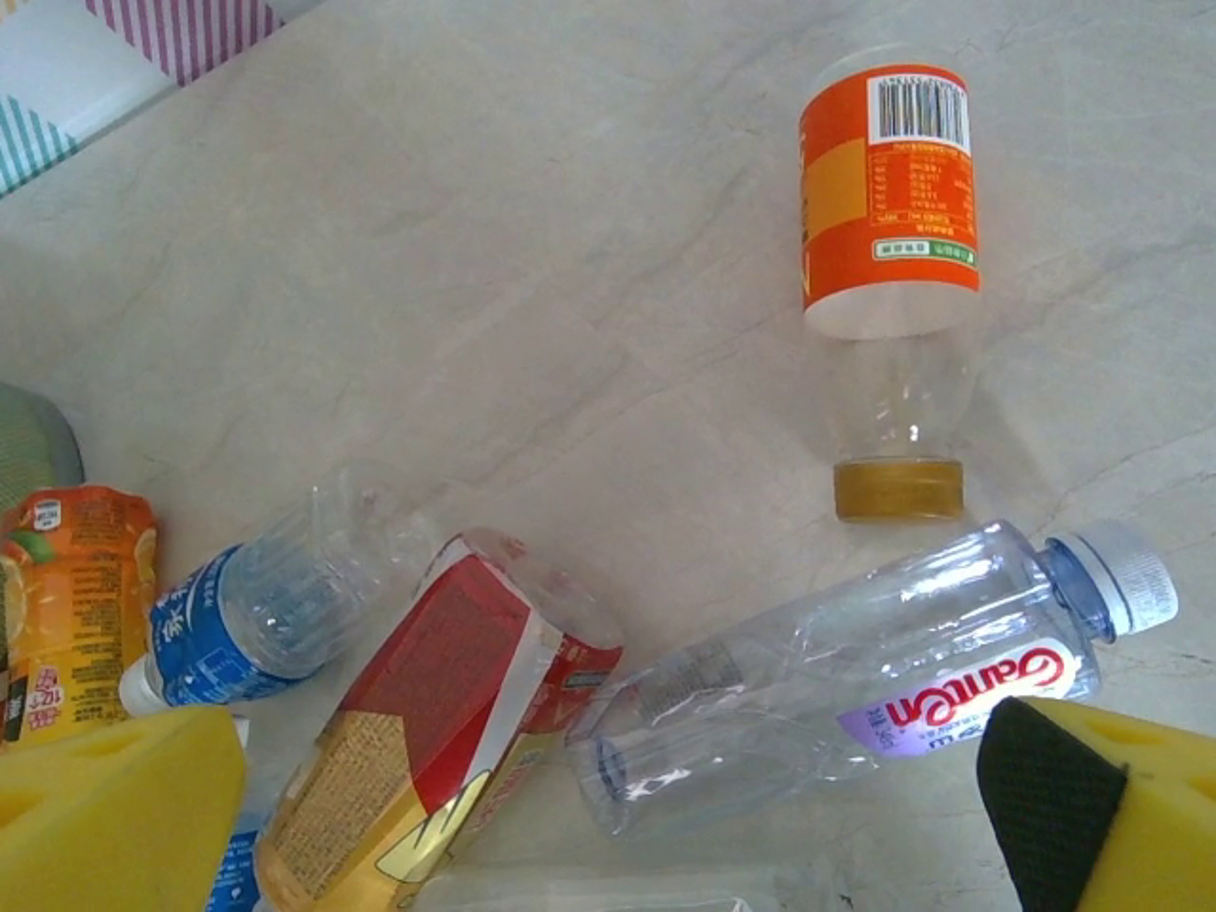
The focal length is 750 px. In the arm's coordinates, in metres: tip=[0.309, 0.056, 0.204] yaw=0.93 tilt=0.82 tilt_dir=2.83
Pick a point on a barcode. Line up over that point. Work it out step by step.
Barcode: at (914, 105)
Where the gripper would land: (772, 710)
Offset right in the picture ≈ 0.064 m
Offset up in the picture ≈ 0.186 m
Picture right, in the arm's axes = (cos(yaw), sin(yaw)) = (cos(0.93), sin(0.93)) = (0.598, 0.802)
Picture up, in the arm's axes = (-sin(yaw), cos(yaw)) = (-0.802, 0.598)
Move = offset right × picture right + offset up × picture up = 0.064 × (0.598, 0.802) + 0.186 × (-0.802, 0.598) = (-0.111, 0.163) m
Goal = tip + move = (0.309, 0.056) + (-0.111, 0.163) = (0.198, 0.219) m
Length of the move = √((-0.111)² + 0.163²) = 0.197 m
Lined up already (within 0.02 m)? 0.197 ≥ 0.02, so no
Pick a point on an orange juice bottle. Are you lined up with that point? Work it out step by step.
Orange juice bottle: at (78, 550)
Where the gripper would land: (772, 710)
Offset right in the picture ≈ -0.310 m
Offset up in the picture ≈ 0.072 m
Picture right, in the arm's axes = (cos(yaw), sin(yaw)) = (cos(0.93), sin(0.93)) = (0.598, 0.802)
Picture up, in the arm's axes = (-sin(yaw), cos(yaw)) = (-0.802, 0.598)
Move = offset right × picture right + offset up × picture up = -0.310 × (0.598, 0.802) + 0.072 × (-0.802, 0.598) = (-0.243, -0.206) m
Goal = tip + move = (0.309, 0.056) + (-0.243, -0.206) = (0.066, -0.150) m
Length of the move = √((-0.243)² + (-0.206)²) = 0.319 m
Lined up (within 0.02 m)? 0.319 ≥ 0.02, so no
